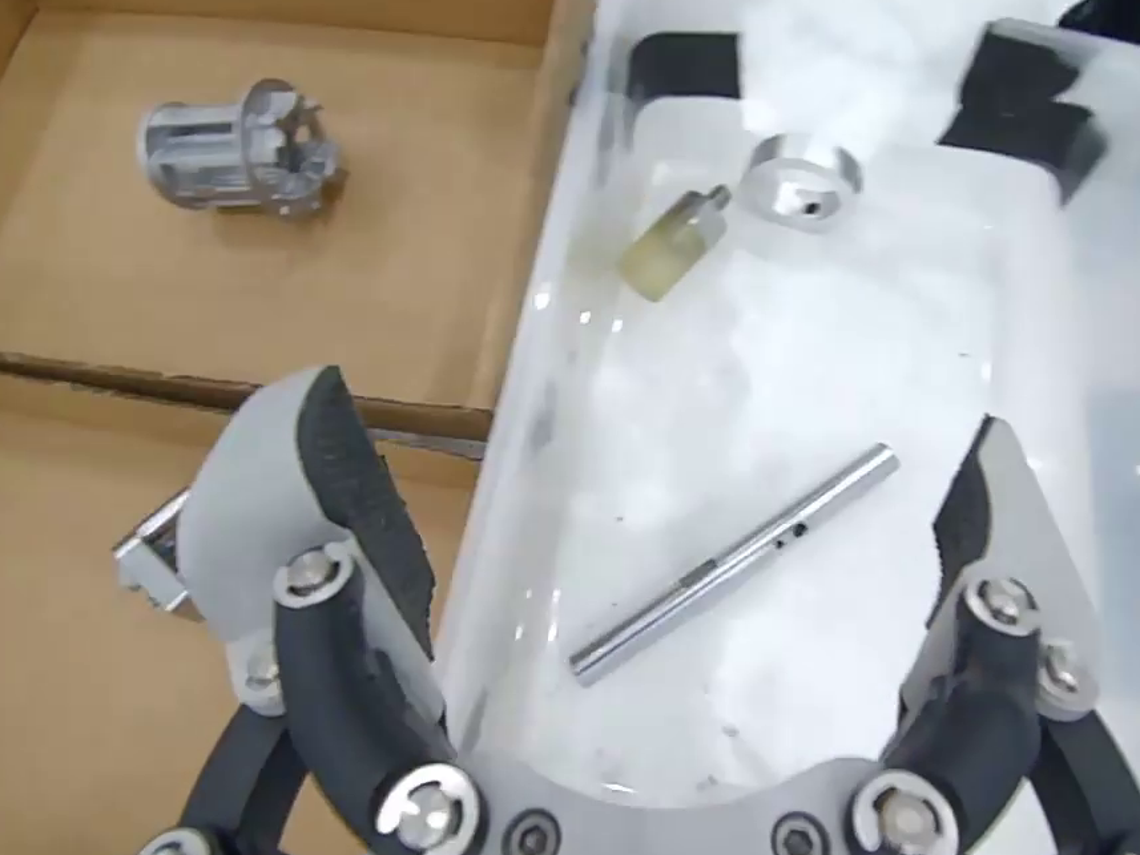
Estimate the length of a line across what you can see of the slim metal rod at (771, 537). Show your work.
Actual size ≈ 15.6 cm
Opposite edges: (575, 673), (895, 453)
Size in pixels = √((895 − 575)² + (673 − 453)²) = 388 px
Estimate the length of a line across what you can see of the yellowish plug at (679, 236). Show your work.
Actual size ≈ 6.5 cm
Opposite edges: (630, 288), (727, 187)
Size in pixels = √((727 − 630)² + (288 − 187)²) = 140 px
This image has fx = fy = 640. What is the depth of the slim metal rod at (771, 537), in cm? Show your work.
Distance from the camera = focal length × actual size ÷ size in pixels = 640 × 15.6 ÷ 388 = 25.7 cm
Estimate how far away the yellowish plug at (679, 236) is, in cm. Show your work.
Distance from the camera = focal length × actual size ÷ size in pixels = 640 × 6.5 ÷ 140 = 29.7 cm
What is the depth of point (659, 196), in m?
0.299
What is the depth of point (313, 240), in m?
0.288
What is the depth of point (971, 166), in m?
0.311
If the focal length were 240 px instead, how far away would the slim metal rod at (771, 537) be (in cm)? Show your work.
Distance from the camera = focal length × actual size ÷ size in pixels = 240 × 15.6 ÷ 388 = 9.6 cm
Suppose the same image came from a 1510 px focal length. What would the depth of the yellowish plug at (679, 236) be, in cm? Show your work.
Distance from the camera = focal length × actual size ÷ size in pixels = 1510 × 6.5 ÷ 140 = 70.1 cm
